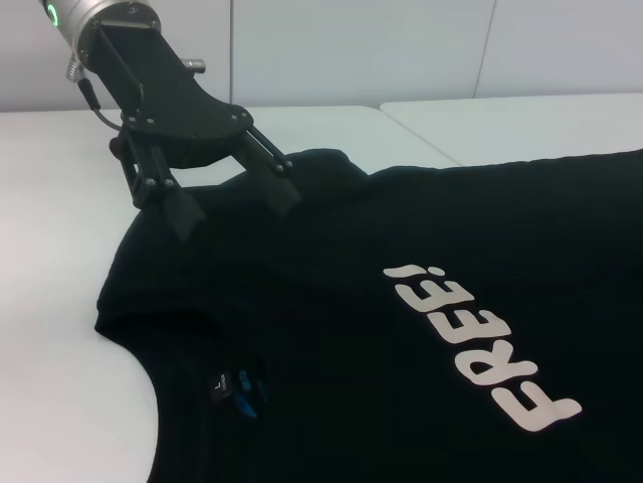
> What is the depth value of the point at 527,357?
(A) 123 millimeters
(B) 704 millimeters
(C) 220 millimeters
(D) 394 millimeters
D
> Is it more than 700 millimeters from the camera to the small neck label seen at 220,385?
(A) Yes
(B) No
B
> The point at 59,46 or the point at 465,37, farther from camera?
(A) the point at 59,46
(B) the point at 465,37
B
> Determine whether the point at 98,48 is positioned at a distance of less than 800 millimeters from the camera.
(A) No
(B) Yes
B
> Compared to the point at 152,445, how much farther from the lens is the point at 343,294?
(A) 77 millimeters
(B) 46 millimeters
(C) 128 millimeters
C
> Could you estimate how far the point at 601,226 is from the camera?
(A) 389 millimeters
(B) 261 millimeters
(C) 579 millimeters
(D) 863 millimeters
C
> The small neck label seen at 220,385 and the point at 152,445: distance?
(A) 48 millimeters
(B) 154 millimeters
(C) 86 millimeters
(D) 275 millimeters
A
